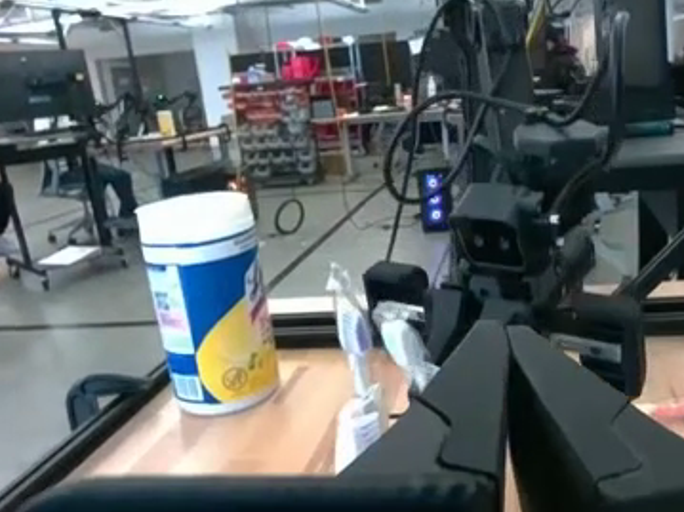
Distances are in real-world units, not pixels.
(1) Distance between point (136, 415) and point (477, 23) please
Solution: 53.0 cm
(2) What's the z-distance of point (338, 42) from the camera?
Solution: 489.9 cm
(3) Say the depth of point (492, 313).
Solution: 40.7 cm
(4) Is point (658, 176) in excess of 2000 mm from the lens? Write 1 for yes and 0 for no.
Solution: 0
